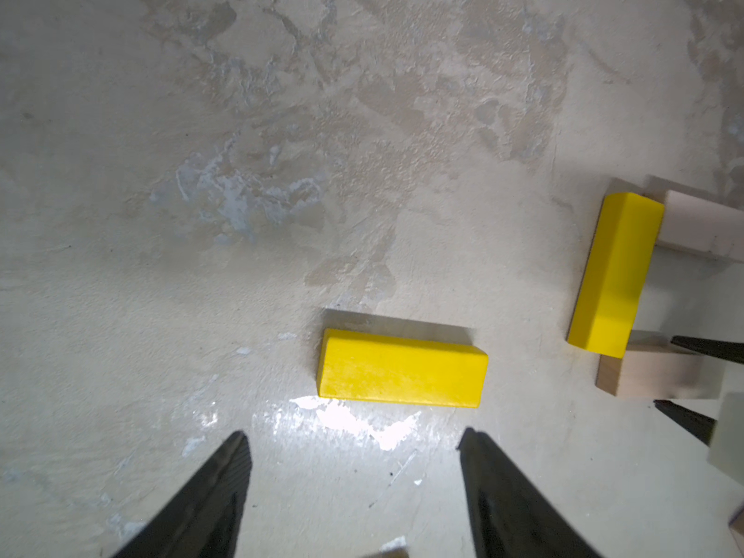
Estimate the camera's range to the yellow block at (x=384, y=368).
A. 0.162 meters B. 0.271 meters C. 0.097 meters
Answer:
A.
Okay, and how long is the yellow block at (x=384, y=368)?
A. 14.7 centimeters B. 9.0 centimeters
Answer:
B.
